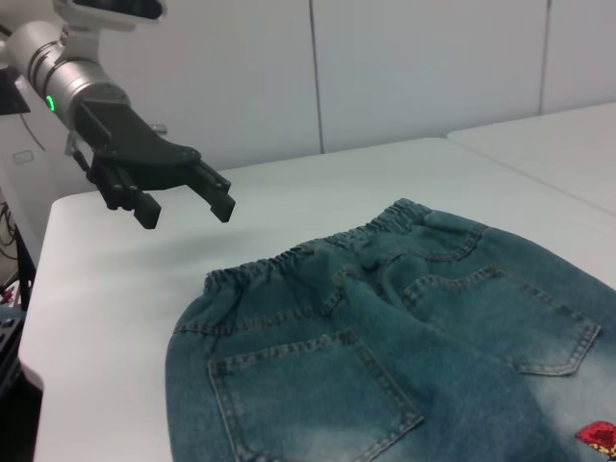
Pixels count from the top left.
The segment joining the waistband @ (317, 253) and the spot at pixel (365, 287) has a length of 6.8 centimetres.
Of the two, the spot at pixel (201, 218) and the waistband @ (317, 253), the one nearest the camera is the waistband @ (317, 253).
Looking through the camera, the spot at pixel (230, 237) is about 66.8 centimetres away.
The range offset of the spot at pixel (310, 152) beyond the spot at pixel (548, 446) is 57.5 centimetres.
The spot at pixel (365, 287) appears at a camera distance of 53.0 centimetres.
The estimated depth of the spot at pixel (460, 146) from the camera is 90.5 centimetres.
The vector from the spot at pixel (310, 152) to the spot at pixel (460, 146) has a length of 23.4 centimetres.
